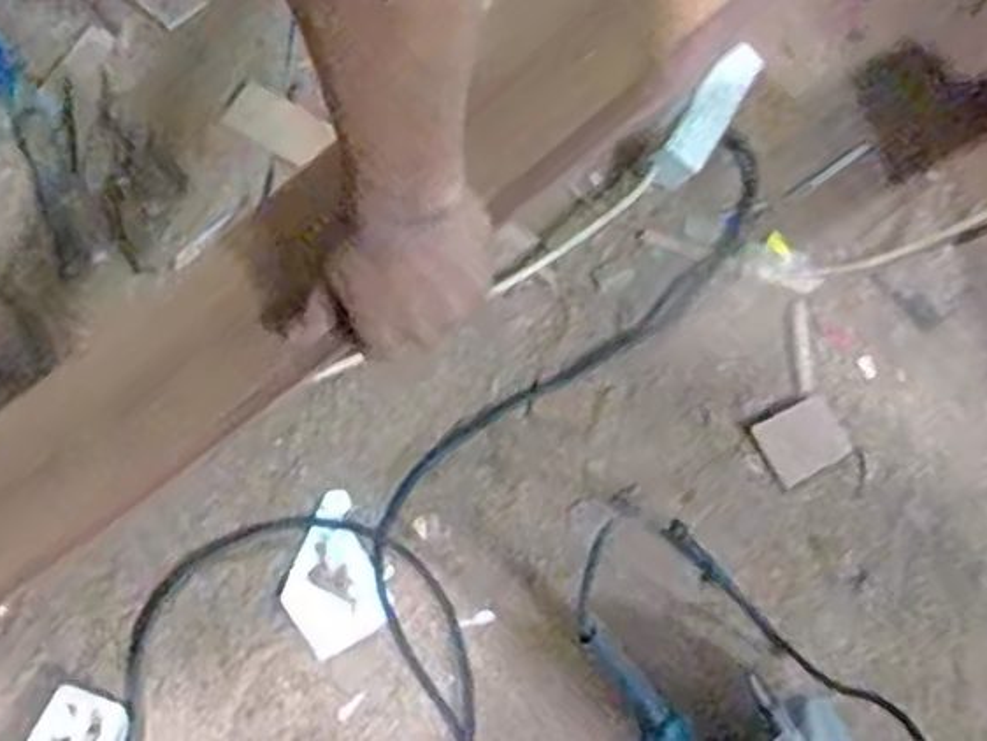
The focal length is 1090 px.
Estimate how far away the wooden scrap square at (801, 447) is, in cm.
90.2
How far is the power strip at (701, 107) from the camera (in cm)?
94.6
